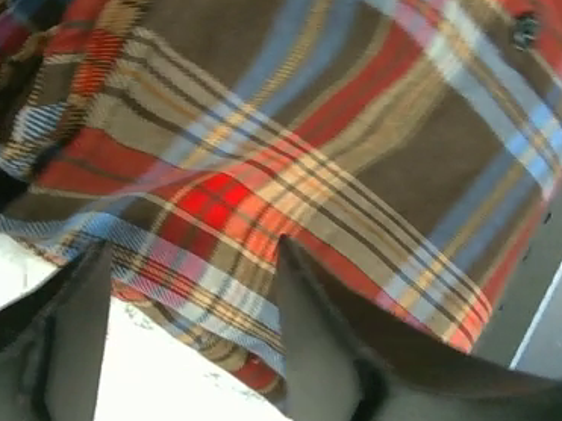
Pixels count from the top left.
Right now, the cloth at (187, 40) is 2.1 in from the gripper tips.
